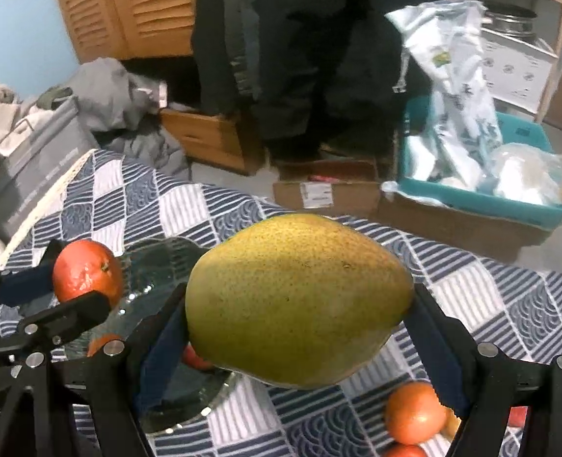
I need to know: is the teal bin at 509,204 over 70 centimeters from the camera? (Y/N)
N

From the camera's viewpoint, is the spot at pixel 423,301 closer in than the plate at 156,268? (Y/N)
Y

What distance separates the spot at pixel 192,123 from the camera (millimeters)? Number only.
896

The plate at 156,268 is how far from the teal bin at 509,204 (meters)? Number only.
0.565

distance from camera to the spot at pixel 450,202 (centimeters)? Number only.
45.2

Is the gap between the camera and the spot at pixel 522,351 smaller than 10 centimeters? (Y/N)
N

